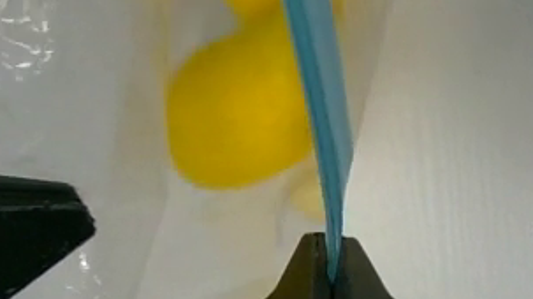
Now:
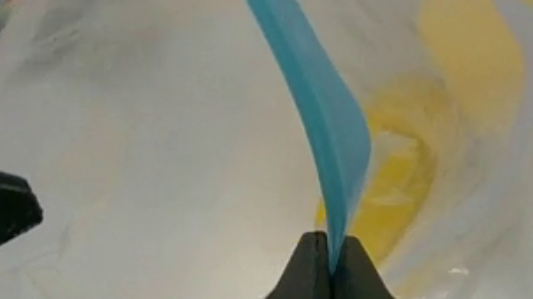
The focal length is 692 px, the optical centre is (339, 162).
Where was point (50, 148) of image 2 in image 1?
[123, 33]
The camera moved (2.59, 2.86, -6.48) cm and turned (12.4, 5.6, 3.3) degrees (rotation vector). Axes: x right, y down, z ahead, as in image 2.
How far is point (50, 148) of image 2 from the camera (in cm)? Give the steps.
Match in image 1: (123, 33)
Lens distortion: small
Corrected for the turn = (123, 33) rotated by (-12.4, -5.6, -3.3) degrees = (47, 197)
Parallax in y = 197 − 148 = 49 px
Pixels from centre = 197 − 162 = 35 px
Depth = (focal length × move down − pixels from centre × move ahead) / parallax = (692 × 2.86 − 35 × (-6.48)) / 49 = (1979.12 − (-226.8)) / 49 = 2205.92 / 49 = 45.0 cm
